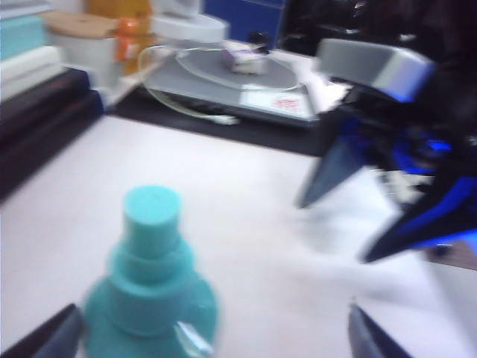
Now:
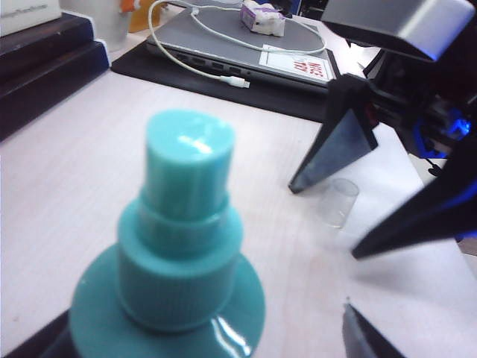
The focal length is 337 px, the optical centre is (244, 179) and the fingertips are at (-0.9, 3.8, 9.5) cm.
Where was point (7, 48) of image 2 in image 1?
[18, 105]
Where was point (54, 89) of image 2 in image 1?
[59, 136]
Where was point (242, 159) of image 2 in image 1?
[237, 189]
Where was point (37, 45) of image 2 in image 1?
[43, 100]
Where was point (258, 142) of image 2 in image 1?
[247, 174]
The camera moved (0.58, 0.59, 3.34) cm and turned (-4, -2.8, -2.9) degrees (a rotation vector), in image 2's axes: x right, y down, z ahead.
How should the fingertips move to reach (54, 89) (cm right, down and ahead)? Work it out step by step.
Same point in image 1: (59, 136)
Lens distortion: small
Without the rotation = (59, 136) rotated by (4, 2.8, 2.9) degrees = (81, 104)
Shift in x = 81 - 54 = 27 px
Pixels from centre = 81 - 244 = -163 px
Depth = (focal length * move right - pixels from centre * move ahead) / shift = (337 * 0.58 - (-163) * 3.34) / 27 = (195.46 - (-544.42)) / 27 = 739.88 / 27 = 27.4 cm
Right of the camera = (x - centre x) * depth / focal length = (54 - 244) * 27.4 / 337 = -15.4 cm
Down from the camera = (y - centre y) * depth / focal length = (89 - 179) * 27.4 / 337 = -7.3 cm
From the fingertips = (right, down, depth) - fingertips = (-15.4, -7.3, 27.4) - (-0.9, 3.8, 9.5) = (-14.5, -11.1, 17.9) cm
Between the fingers? no
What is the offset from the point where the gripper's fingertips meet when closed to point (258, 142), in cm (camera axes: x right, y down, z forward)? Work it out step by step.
Same point in image 1: (247, 174)
Lens distortion: small
Without the rotation = (247, 174) rotated by (4, 2.8, 2.9) degrees = (264, 151)
Shift in y = 151 - 142 = 9 px, too small to triangulate
Depth ≈ 29.2 cm
Right of the camera = (x - centre x) * depth / focal length = (258 - 244) * 29.2 / 337 = 1.2 cm
Down from the camera = (y - centre y) * depth / focal length = (142 - 179) * 29.2 / 337 = -3.2 cm
From the fingertips = (right, down, depth) - fingertips = (1.2, -3.2, 29.2) - (-0.9, 3.8, 9.5) = (2.1, -7.0, 19.7) cm
Between the fingers? no
